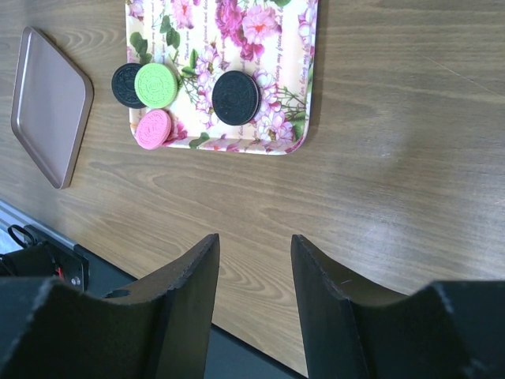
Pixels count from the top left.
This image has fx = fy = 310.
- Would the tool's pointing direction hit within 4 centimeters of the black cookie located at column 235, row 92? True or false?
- True
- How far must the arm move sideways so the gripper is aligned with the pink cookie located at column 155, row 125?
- In the left-right direction, the pink cookie located at column 155, row 125 is displaced from the claw by 10.4 centimeters left.
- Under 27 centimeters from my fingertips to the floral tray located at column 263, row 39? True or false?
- True
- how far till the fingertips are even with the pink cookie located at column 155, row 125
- Ignoring sideways offset, the pink cookie located at column 155, row 125 is ahead of the fingertips along the gripper's pointing direction by 17.5 centimeters.
